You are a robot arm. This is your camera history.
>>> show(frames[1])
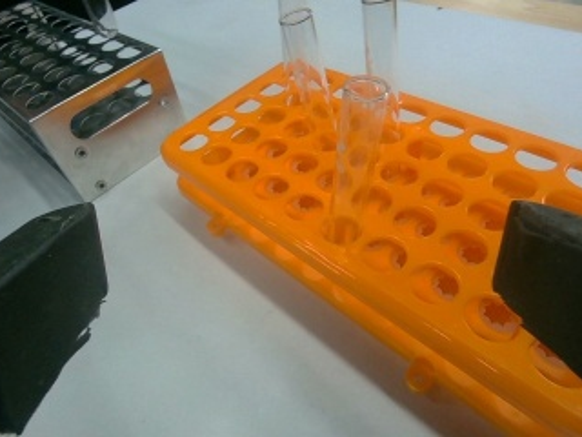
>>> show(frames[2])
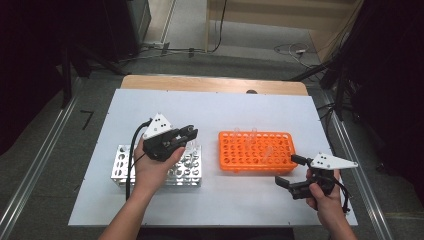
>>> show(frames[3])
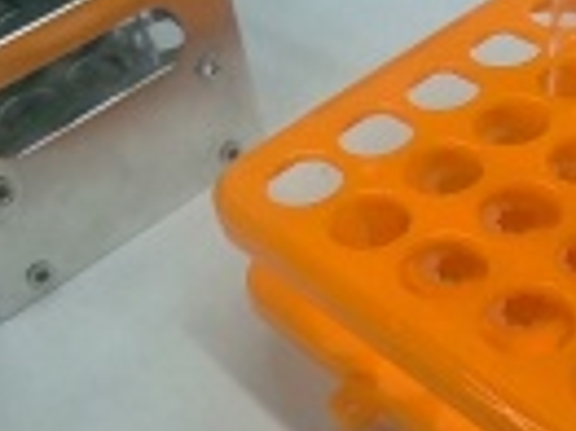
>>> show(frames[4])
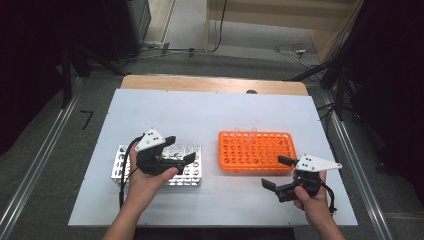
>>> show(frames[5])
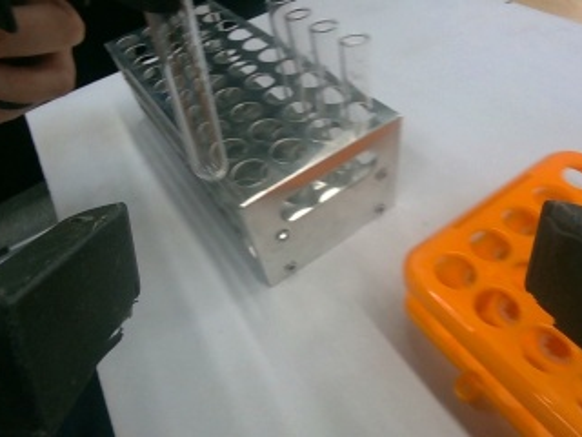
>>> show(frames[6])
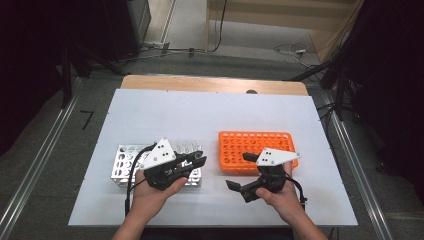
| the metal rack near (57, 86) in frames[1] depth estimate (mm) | 254 |
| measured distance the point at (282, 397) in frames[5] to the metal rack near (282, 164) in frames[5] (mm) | 117 |
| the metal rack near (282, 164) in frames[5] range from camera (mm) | 200 |
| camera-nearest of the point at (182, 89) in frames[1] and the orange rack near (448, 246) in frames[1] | orange rack near (448, 246) in frames[1] |
